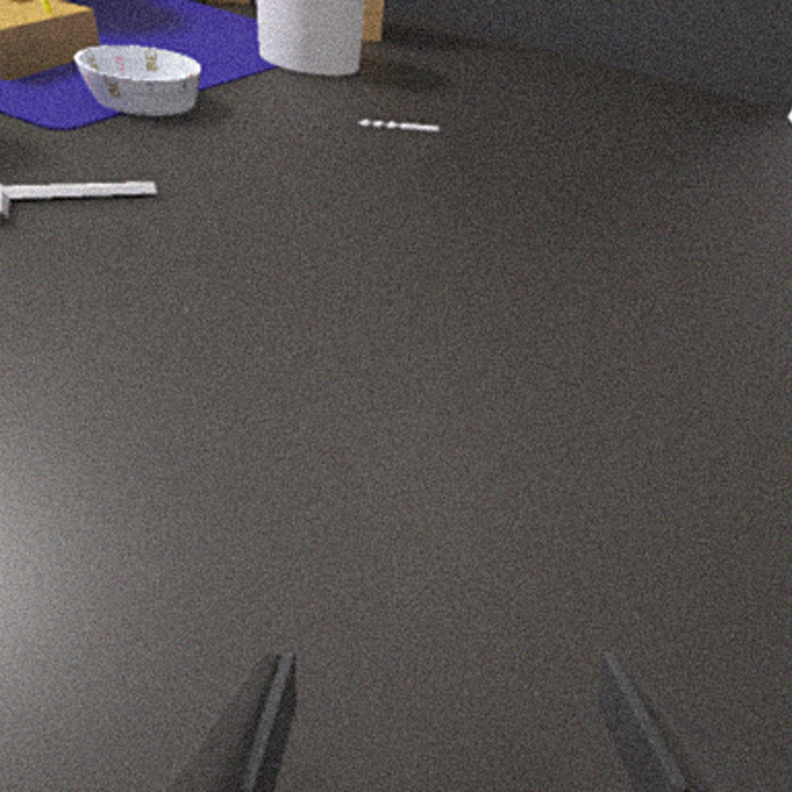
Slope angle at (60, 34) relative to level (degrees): 90
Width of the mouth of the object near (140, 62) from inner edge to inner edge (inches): 3.0
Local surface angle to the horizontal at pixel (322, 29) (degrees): 89
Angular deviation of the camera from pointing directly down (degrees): 47
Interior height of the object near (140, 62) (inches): 0.9
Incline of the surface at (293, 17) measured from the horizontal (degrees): 89
